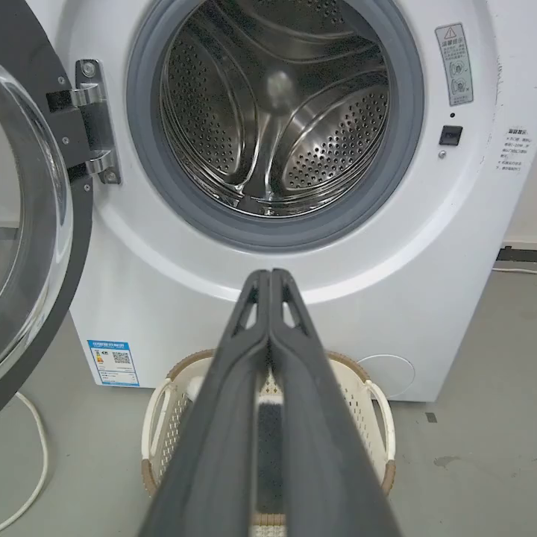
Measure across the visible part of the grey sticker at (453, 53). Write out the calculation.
Physical size: about 8.0 cm
Edges: (448, 25), (464, 103)
Size in the image = sqrt((464 - 448)^2 + (103 - 25)^2) = 80 px
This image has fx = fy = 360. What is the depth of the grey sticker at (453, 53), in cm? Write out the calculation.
Distance from the camera = focal length * physical size / size in the image = 360 * 8.0 / 80 = 36.0 cm
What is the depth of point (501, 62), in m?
0.36
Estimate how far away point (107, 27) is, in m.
0.37
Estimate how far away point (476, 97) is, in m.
0.39
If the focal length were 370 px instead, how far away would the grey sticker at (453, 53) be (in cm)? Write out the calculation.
Distance from the camera = focal length * physical size / size in the image = 370 * 8.0 / 80 = 37.0 cm
